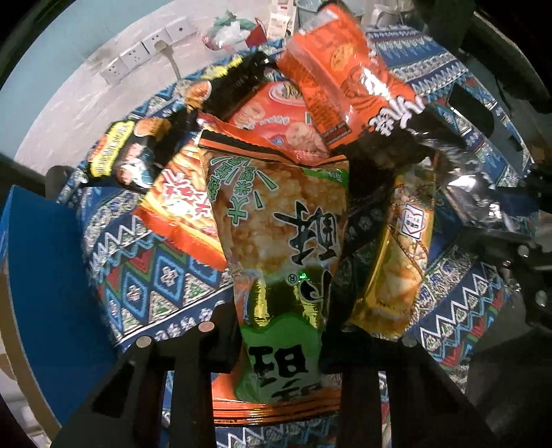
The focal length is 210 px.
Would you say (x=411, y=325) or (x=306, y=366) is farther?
(x=411, y=325)

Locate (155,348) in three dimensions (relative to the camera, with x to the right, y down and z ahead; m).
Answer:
(-0.045, 0.044, 0.062)

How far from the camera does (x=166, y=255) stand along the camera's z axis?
134 millimetres

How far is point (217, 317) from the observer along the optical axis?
3.29 inches

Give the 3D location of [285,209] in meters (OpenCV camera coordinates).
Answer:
(0.004, -0.009, 0.077)

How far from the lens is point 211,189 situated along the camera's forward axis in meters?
0.083

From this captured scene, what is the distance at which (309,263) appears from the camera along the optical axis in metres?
0.075

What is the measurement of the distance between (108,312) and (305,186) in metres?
0.183

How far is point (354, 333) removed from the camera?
0.073m

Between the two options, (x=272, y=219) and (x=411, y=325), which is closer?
(x=272, y=219)

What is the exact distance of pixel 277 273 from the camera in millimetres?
72

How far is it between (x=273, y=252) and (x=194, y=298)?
0.274 ft

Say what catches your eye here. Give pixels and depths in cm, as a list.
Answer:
- orange-and-green rice-cracker bag (279, 221): 7.6 cm

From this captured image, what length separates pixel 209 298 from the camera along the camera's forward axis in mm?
127

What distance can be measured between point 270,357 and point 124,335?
5.39 inches

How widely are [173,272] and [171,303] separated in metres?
0.022

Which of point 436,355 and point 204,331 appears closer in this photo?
point 204,331

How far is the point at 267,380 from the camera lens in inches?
2.69
